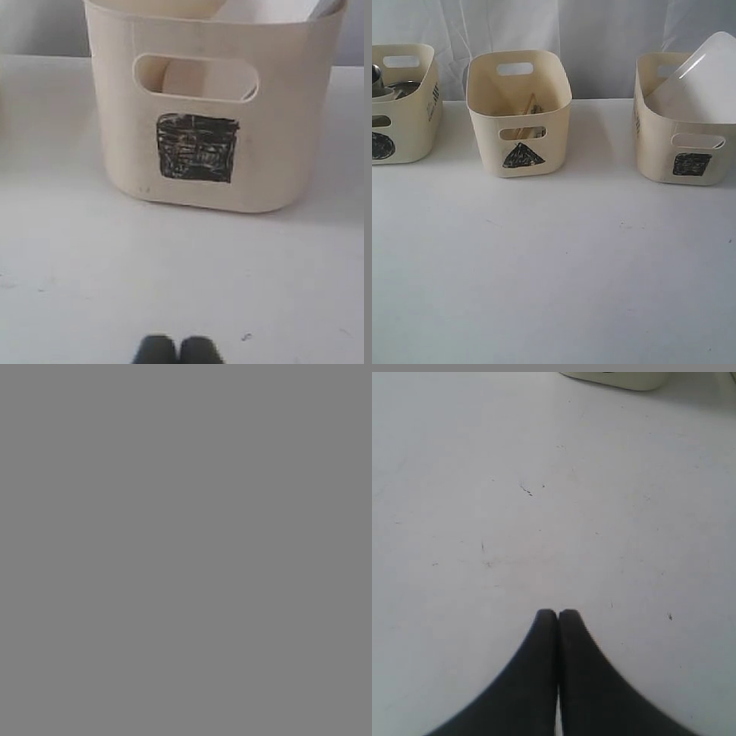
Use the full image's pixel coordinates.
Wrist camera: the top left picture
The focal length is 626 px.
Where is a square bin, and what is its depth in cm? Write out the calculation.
Position in the image: (210, 124)
Opposite edges: (93, 58), (327, 85)
Size in the image = √((327 - 93)² + (85 - 58)²) = 236 px
True size ≈ 15.5 cm
Depth = focal length × true size / size in the image = 626 × 15.5 / 236 = 41.1 cm
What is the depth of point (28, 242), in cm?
45.1
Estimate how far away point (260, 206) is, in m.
0.468
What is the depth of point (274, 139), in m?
0.424
